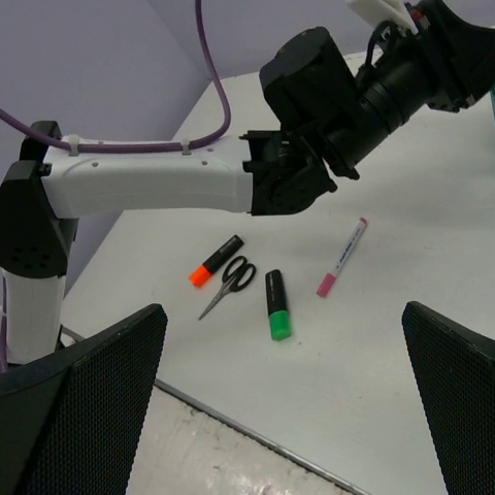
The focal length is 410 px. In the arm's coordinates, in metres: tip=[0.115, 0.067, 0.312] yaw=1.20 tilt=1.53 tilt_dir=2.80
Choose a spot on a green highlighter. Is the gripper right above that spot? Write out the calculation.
Green highlighter: pixel (275, 289)
Where the gripper would land: (451, 451)
Error right in the image ~ -0.180 m
Error up in the image ~ 0.218 m
Image right, in the arm's axes = (cos(yaw), sin(yaw)) = (cos(1.20), sin(1.20)) = (0.362, 0.932)
Image up, in the arm's axes = (-sin(yaw), cos(yaw)) = (-0.932, 0.362)
Move = error right * image right + error up * image up = -0.180 * (0.362, 0.932) + 0.218 * (-0.932, 0.362) = (-0.268, -0.089) m
Target = tip + move = (0.115, 0.067) + (-0.268, -0.089) = (-0.153, -0.022) m
Length of the move = sqrt((-0.268)**2 + (-0.089)**2) = 0.282 m
Lined up (within 0.02 m)? 0.282 >= 0.02, so no
